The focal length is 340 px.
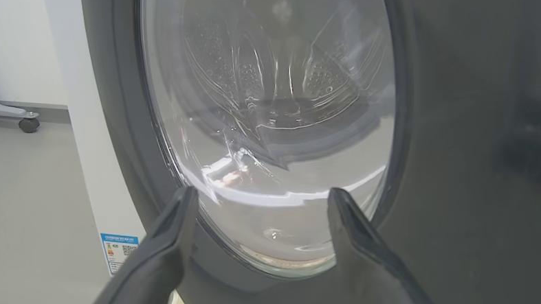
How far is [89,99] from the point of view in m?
0.437

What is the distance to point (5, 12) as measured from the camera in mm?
996

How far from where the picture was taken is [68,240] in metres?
0.726

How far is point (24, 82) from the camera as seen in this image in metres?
1.112

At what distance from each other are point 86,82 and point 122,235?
26.8cm

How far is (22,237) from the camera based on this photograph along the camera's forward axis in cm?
72.1

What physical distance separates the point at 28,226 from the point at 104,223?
35.0 centimetres

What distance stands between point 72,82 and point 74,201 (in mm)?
522

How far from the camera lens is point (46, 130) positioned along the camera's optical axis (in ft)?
3.783

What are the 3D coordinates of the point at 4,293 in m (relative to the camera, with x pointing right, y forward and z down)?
(-0.492, 0.600, 0.263)

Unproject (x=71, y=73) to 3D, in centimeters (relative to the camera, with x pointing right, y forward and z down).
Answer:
(-25.5, 42.1, -10.1)

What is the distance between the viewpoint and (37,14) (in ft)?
3.266

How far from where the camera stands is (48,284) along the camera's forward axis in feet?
2.049

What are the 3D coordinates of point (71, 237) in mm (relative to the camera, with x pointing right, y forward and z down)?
(-442, 734, 192)

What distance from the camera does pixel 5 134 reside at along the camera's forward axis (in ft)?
3.673
